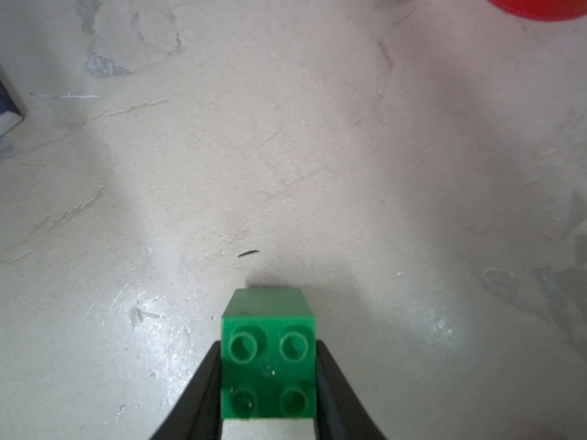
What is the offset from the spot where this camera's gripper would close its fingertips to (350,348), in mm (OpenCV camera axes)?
(38, 11, 36)

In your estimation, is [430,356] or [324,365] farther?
[430,356]

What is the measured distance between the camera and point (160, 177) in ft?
0.42

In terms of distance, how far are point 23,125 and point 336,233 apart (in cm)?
18.4

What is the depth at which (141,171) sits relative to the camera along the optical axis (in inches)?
5.06

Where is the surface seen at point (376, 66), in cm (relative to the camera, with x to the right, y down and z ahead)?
(4.7, -8.2, 14.7)

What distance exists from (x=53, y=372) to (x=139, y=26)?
0.601 feet

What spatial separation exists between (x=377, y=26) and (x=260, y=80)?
0.247ft

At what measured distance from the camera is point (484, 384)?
13.5 centimetres

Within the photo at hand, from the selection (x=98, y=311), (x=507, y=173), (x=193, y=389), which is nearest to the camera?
(x=193, y=389)

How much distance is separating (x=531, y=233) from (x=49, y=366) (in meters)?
0.26

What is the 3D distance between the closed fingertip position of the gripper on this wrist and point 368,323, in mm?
60

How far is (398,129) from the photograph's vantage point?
0.474 ft

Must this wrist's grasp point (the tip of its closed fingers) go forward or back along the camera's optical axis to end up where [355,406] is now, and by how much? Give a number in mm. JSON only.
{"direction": "back", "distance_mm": 28}

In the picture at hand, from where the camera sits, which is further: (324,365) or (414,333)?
(414,333)

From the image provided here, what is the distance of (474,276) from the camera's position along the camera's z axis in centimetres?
14.0

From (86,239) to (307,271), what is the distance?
12.0cm

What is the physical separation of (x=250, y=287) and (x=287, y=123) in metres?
0.09

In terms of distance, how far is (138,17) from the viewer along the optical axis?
137 mm

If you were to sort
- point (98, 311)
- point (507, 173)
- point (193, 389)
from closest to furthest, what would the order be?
1. point (193, 389)
2. point (98, 311)
3. point (507, 173)

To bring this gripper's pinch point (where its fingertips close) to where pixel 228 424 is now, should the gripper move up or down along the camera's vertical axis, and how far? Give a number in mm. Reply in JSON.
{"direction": "down", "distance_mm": 45}

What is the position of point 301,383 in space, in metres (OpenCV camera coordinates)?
(0.002, 0.052, 0.085)

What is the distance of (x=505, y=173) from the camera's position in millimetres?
147

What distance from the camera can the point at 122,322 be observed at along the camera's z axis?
120 mm

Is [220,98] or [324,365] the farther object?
[220,98]

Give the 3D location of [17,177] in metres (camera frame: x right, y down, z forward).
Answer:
(-0.153, -0.022, 0.121)

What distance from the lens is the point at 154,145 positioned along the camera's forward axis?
13.1 centimetres
